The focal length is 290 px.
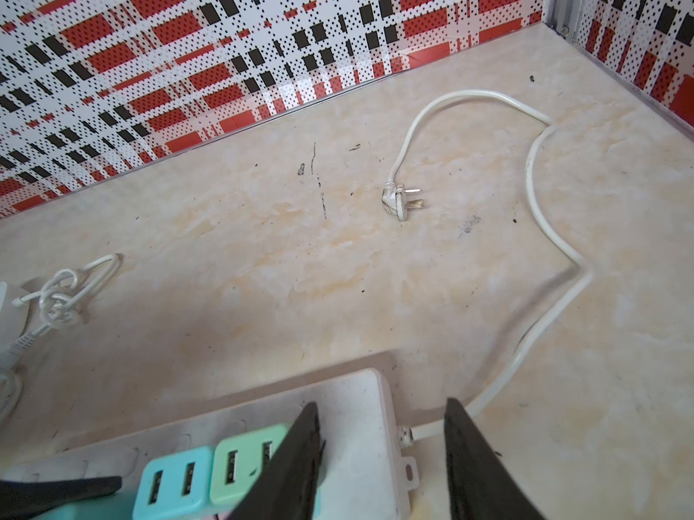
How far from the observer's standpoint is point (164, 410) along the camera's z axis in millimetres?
270

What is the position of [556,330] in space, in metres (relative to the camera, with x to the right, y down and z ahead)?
(0.148, 0.046, 0.192)

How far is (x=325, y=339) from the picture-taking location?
25.2 cm

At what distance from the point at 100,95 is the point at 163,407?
51.4 centimetres

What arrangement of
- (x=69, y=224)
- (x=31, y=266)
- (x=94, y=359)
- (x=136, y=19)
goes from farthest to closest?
(x=69, y=224)
(x=31, y=266)
(x=136, y=19)
(x=94, y=359)

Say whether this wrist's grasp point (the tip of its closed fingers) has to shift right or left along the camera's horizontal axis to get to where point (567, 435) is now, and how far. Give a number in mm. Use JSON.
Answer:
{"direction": "right", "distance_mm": 122}

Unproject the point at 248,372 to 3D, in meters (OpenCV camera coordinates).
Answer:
(-0.083, 0.090, 0.261)

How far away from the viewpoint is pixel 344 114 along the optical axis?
437 mm

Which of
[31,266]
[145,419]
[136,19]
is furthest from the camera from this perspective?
[31,266]

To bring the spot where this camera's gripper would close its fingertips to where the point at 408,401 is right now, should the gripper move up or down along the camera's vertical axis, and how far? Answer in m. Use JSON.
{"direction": "down", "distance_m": 0.044}

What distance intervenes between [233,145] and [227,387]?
0.37m

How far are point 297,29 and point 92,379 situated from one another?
50.4cm

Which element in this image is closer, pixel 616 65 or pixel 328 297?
pixel 328 297

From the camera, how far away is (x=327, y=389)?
0.20 metres

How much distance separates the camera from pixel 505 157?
0.29 meters

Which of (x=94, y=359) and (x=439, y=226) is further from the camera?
(x=94, y=359)

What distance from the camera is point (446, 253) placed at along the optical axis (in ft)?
0.83

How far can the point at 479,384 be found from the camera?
0.19 meters

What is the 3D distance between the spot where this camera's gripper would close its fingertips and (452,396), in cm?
12.4

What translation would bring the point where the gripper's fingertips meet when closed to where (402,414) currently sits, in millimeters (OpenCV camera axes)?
(29, 51, 106)

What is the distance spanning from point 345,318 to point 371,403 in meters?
0.08

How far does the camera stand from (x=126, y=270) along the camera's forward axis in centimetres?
40.1

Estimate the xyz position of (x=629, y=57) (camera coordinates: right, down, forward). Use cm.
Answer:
(36.9, -24.7, 34.2)

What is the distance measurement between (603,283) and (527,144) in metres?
0.16

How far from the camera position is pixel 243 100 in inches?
21.34

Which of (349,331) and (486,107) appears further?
(486,107)

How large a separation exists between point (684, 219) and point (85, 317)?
599mm
